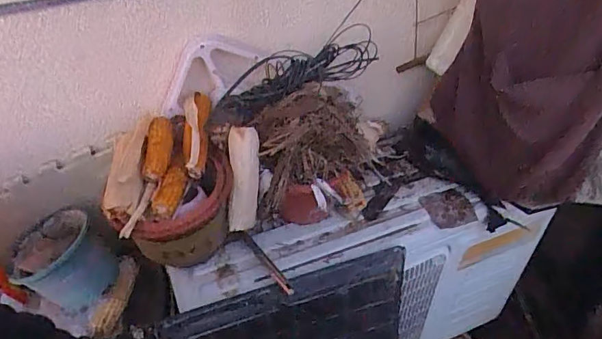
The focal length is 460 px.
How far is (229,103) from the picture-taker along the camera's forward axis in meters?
0.729

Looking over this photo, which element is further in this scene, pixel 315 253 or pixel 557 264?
pixel 557 264

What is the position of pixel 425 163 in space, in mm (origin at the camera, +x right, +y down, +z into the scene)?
(241, -13, 891)

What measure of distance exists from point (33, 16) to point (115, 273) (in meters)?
0.457

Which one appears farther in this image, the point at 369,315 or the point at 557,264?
the point at 557,264

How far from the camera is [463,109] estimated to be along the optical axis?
83.7cm

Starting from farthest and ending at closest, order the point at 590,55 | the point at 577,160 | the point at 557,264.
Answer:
the point at 557,264 > the point at 577,160 > the point at 590,55

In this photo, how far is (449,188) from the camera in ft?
2.796

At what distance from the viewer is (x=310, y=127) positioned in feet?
2.188

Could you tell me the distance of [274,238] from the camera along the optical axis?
2.561 ft

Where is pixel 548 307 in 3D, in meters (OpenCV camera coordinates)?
(0.599, 0.333, 1.115)

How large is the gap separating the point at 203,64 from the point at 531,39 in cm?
50.3

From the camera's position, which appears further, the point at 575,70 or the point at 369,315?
the point at 369,315

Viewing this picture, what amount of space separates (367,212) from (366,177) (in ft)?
0.242

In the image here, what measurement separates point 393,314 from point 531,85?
17.10 inches

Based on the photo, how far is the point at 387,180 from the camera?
2.856 feet

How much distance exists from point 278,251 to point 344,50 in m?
0.356

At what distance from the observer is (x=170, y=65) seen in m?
0.786

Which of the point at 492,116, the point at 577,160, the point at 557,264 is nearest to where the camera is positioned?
the point at 577,160

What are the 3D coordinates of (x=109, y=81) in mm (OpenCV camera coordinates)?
(-322, -148, 775)

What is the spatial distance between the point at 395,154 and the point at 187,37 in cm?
45.1

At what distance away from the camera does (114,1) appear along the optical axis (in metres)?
0.693

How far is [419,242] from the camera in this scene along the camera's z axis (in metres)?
0.791
